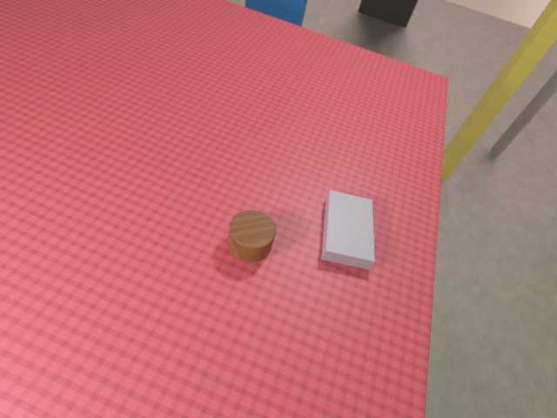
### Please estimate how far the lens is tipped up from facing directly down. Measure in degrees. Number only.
40

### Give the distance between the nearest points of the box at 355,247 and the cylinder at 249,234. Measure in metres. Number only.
0.073

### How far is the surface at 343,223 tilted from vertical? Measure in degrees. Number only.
90

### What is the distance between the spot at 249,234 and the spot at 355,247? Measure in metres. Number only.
0.153

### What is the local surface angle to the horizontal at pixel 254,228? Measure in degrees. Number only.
0

